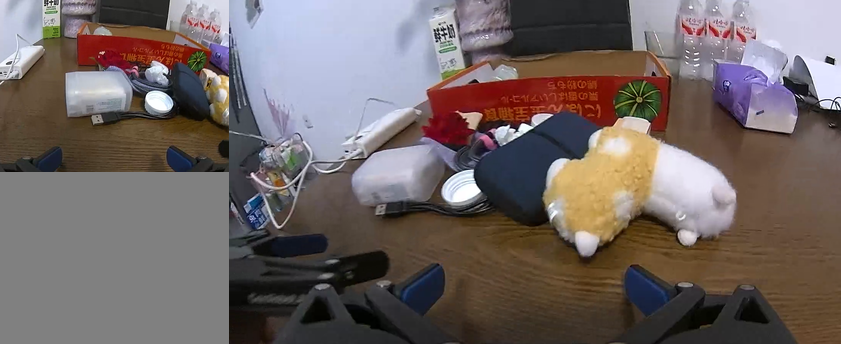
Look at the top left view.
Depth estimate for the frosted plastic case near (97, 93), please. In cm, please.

19.4cm

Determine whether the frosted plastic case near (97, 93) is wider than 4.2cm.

yes

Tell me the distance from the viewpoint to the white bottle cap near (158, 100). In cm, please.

22.6cm

